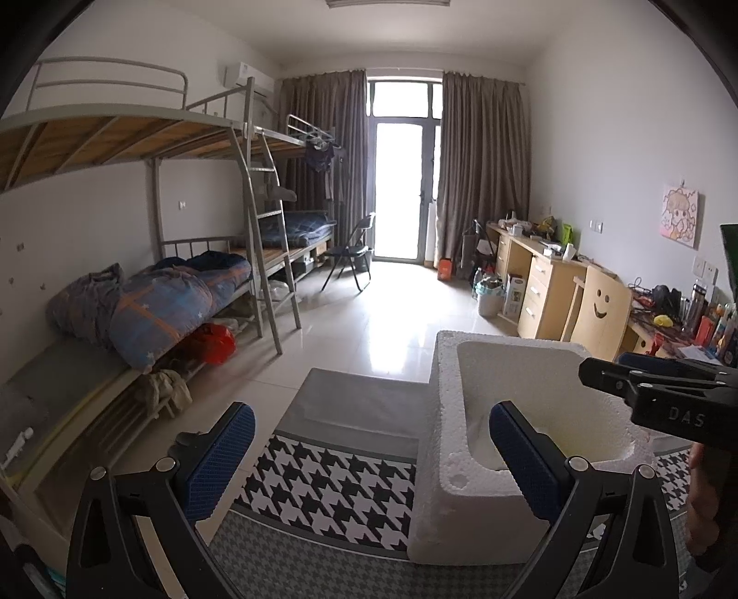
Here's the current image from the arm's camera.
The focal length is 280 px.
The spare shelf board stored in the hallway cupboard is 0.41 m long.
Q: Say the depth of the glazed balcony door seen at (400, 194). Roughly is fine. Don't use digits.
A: Three hundred forty-five centimetres
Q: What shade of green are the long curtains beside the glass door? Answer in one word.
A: Brown
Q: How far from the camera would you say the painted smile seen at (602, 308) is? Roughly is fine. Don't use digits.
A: Ninety centimetres
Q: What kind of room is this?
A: It looks like a dormitory room with metal bunk beds and desks.
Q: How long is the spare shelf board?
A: The spare shelf board is 0.41 m long.
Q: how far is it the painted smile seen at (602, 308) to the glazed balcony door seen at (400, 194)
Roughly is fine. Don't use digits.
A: Three hundred seven centimetres
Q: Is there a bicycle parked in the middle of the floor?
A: No, there isn't one.
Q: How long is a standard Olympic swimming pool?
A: 50 metres
